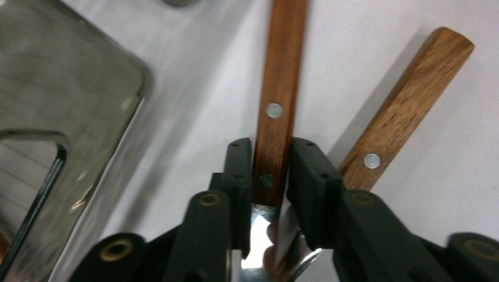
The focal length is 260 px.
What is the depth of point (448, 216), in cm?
10.7
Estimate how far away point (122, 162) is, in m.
0.112
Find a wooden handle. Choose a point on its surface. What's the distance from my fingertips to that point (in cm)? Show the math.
Where the fingertips would meet: pixel (271, 158), depth ≈ 11.4 cm
Wooden handle: pixel (444, 53), depth ≈ 9.7 cm
Ahead = object depth - fingertip depth = 9.7 - 11.4 = -1.7 cm
Right of the fingertips ≈ 6.5 cm
Down from the fingertips ≈ -4.1 cm
Distance = √(ahead² + right² + down²) = √((-1.7)² + 6.5² + (-4.1)²) = 7.9 cm
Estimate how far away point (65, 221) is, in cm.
10.0
